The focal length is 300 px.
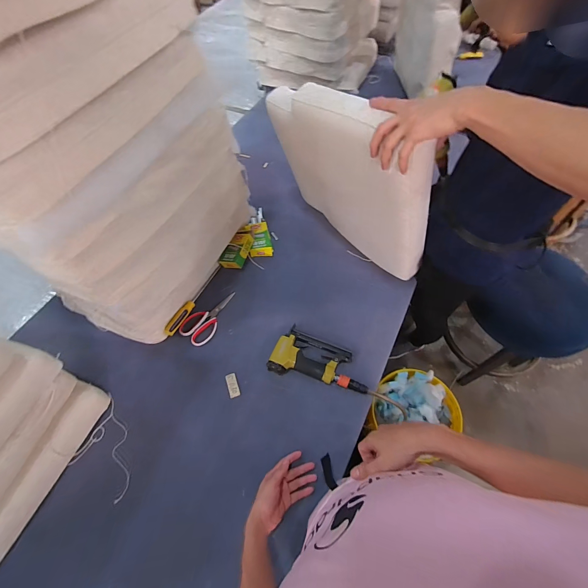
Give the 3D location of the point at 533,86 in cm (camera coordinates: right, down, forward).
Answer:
(41.8, -36.2, 52.6)

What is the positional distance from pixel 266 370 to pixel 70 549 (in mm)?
535

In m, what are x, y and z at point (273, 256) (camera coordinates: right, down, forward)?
(-0.069, -0.125, 0.994)

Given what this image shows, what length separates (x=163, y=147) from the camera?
0.61m

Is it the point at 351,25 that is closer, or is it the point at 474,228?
the point at 474,228

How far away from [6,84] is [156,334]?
585mm

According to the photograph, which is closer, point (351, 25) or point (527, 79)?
point (527, 79)

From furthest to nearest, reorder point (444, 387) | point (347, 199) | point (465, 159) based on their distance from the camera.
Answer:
point (444, 387), point (347, 199), point (465, 159)

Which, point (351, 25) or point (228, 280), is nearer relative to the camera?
point (228, 280)

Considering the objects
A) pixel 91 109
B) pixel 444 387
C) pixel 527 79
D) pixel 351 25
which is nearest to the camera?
pixel 91 109

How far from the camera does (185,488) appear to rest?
68.6 centimetres

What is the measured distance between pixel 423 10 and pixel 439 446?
1454mm

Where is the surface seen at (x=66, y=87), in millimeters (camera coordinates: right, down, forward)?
(-311, -282, 412)

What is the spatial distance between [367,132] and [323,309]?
497 mm

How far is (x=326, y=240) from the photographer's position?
1.03 m

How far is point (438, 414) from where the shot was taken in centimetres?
112.3

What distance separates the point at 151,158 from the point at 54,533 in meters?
0.80

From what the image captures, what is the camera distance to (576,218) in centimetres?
164.1

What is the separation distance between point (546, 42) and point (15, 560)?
1384mm

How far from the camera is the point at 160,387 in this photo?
30.30 inches

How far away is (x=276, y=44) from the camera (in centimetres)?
136.8

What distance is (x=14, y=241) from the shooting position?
471 millimetres

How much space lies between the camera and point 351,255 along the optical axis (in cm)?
98.6
